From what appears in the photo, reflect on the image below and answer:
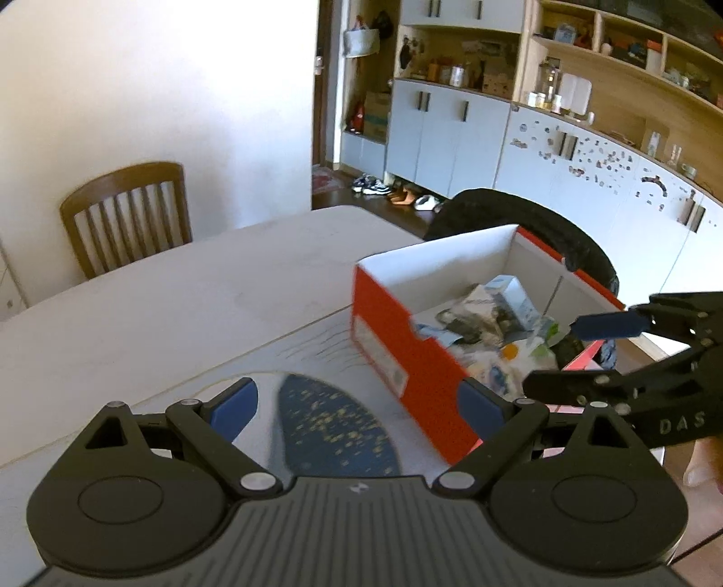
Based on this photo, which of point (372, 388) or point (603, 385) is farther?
point (372, 388)

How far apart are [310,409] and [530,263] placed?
371mm

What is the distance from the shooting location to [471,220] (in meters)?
0.813

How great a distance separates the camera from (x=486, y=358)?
0.326m

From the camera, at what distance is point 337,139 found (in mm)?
2947

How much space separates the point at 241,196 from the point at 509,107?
160.3cm

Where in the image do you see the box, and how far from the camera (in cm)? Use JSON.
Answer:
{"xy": [406, 356], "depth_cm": 31.2}

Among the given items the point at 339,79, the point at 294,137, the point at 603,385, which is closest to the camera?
the point at 603,385

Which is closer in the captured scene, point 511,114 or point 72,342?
point 72,342

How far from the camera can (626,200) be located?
4.309ft

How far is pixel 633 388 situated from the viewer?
10.6 centimetres

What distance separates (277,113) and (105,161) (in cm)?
66.0

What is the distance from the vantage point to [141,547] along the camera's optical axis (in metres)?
0.036

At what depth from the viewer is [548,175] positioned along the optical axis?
164.4cm

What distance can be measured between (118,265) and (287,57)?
3.195 feet

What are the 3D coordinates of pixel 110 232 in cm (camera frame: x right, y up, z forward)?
(-84.9, 23.5, 91.4)

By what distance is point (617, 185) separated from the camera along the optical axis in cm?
132.7

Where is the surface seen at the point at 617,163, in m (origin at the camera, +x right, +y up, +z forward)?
(1.353, 0.724, 1.278)
